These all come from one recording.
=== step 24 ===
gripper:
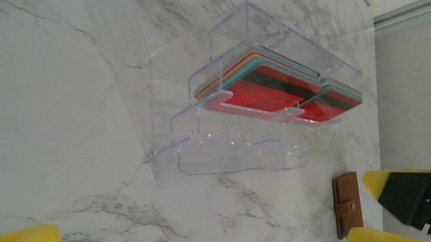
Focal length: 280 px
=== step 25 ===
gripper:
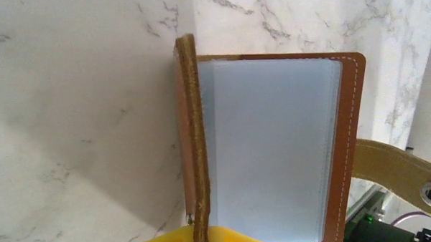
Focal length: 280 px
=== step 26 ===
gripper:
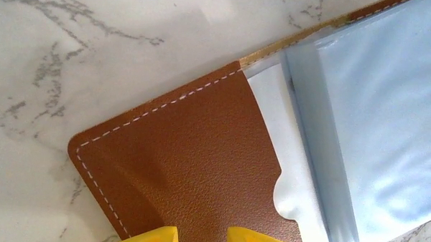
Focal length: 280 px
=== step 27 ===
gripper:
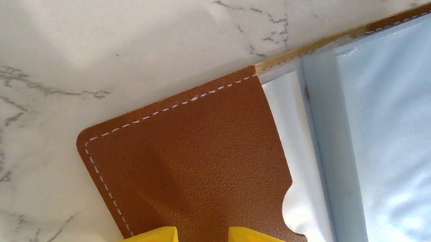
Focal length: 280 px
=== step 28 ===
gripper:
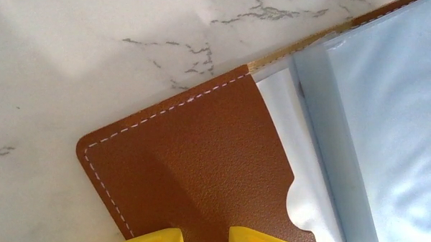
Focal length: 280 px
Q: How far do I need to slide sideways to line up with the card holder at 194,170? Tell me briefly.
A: Estimate: 3 millimetres left.
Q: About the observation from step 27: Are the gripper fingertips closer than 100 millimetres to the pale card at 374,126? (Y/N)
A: Y.
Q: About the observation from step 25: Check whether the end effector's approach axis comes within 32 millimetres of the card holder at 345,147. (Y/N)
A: N.
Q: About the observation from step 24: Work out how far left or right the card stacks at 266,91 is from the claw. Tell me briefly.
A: Around 44 millimetres right.
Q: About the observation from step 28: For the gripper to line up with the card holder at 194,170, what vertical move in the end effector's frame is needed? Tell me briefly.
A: 24 millimetres up in the wrist view.
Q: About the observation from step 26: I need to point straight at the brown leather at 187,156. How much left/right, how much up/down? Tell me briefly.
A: Shift 5 millimetres left and 30 millimetres up.
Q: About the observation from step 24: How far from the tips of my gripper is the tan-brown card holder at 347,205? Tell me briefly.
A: 435 millimetres from the fingertips.
